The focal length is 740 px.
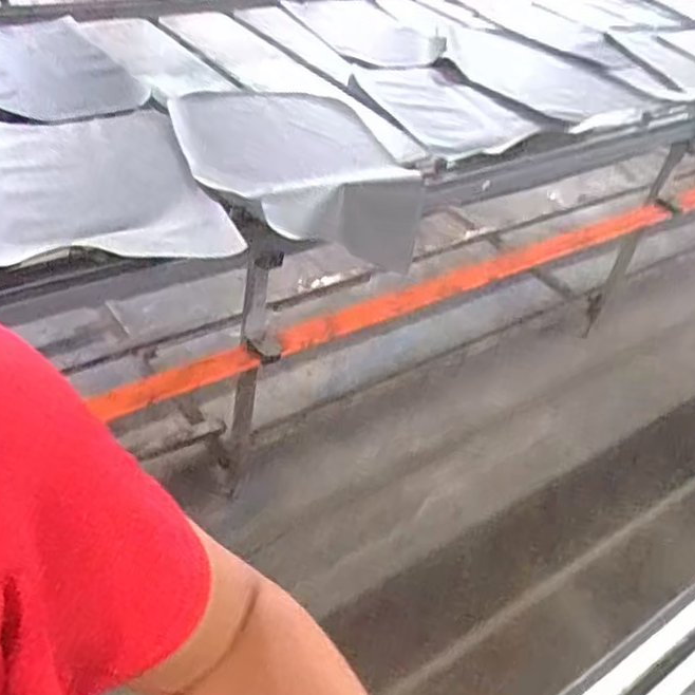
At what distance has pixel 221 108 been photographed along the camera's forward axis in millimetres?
1457

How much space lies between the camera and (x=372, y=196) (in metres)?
1.281

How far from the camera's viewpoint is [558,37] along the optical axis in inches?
83.78

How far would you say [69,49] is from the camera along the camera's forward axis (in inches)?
59.41

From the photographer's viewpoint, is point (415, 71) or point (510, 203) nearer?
point (415, 71)

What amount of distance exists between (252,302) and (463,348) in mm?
1022

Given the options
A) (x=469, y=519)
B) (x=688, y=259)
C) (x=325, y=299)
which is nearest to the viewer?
(x=469, y=519)

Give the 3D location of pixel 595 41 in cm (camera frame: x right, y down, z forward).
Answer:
(69.0, -85.3, 212.1)

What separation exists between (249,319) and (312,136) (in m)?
0.411

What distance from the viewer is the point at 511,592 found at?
1746 mm

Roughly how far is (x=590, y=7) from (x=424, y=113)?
108.2cm

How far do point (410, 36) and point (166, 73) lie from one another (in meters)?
0.750

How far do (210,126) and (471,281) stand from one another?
631 millimetres

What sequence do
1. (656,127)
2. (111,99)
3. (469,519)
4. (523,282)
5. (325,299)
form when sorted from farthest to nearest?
(523,282) → (325,299) → (469,519) → (656,127) → (111,99)

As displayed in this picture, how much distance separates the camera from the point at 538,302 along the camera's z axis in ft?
8.004

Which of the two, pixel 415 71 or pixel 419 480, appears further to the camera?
pixel 419 480

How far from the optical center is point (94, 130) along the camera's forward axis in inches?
53.51

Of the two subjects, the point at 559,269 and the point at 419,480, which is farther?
the point at 559,269

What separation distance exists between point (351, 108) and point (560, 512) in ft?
3.649

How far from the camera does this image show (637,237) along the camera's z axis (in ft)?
8.857

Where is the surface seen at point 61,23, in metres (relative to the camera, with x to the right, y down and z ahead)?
(-0.588, -0.665, 1.519)

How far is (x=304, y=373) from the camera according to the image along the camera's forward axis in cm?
201.2

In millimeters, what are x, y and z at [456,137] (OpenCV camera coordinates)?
(225, -433, 1557)
